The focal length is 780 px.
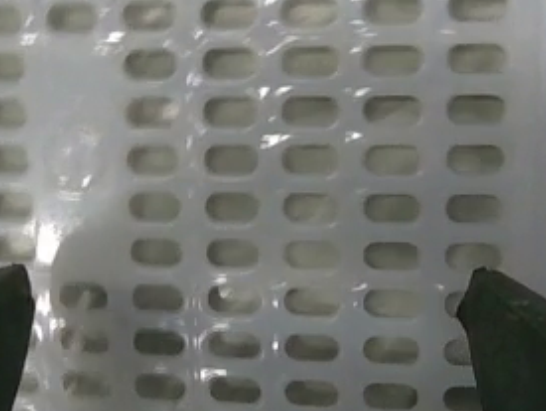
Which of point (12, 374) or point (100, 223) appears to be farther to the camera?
point (100, 223)

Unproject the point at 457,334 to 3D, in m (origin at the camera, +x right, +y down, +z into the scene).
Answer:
(0.037, 0.026, 0.158)

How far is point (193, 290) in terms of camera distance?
6.52 inches

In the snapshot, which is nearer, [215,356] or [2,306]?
[2,306]

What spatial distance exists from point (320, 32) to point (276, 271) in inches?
1.94

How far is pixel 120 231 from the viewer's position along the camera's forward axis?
0.546 feet

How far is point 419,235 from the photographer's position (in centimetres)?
15.7

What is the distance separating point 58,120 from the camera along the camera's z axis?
16.5cm

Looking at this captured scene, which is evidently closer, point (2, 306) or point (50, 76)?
point (2, 306)

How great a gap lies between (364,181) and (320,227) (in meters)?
0.013

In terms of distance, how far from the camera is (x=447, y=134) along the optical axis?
6.07 inches

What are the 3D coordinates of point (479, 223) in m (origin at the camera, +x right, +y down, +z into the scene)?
(0.041, 0.004, 0.155)

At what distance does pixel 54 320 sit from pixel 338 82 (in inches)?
3.15

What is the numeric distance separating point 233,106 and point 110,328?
0.055m

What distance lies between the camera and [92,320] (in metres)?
0.170

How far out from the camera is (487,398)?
0.137 m

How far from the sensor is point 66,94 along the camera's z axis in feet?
0.539

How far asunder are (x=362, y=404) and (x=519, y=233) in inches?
1.88

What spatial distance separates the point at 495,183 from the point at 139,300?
0.078 meters

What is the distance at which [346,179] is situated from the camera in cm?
15.8

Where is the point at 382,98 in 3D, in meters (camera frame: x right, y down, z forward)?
(0.022, -0.021, 0.155)
